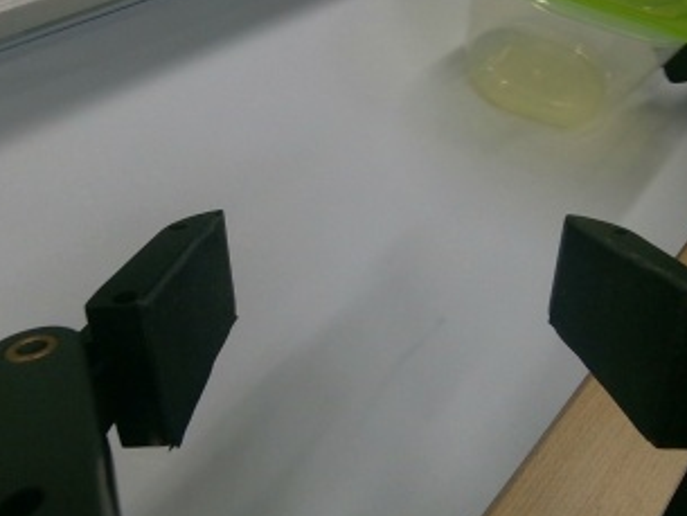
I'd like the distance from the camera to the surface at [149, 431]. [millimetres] 77 millimetres from the camera.
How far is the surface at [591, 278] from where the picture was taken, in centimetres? Its depth is about 9.4 centimetres.
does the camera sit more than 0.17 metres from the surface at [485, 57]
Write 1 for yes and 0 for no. 1
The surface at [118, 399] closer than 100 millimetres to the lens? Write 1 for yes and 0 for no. 1
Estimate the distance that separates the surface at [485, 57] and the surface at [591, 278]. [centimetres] Around 16.8 centimetres.
